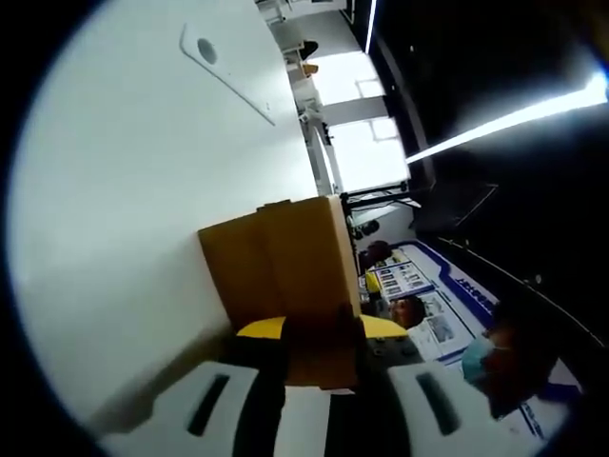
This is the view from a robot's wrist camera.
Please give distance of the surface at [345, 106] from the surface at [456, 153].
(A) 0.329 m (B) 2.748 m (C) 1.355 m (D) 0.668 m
(B)
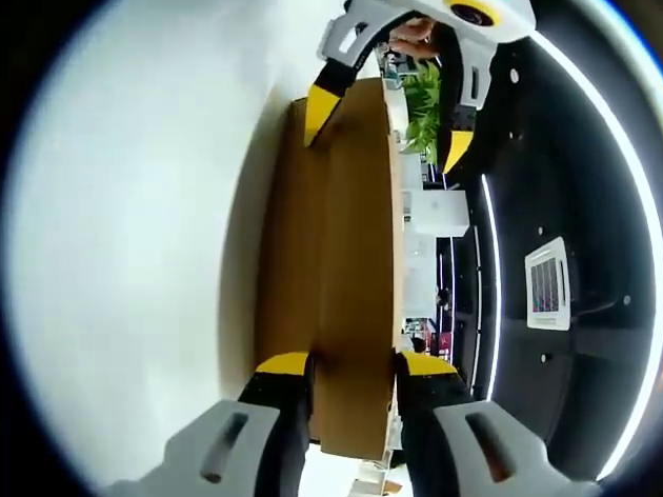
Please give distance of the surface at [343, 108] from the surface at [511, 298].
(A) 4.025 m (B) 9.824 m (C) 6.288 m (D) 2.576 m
(A)
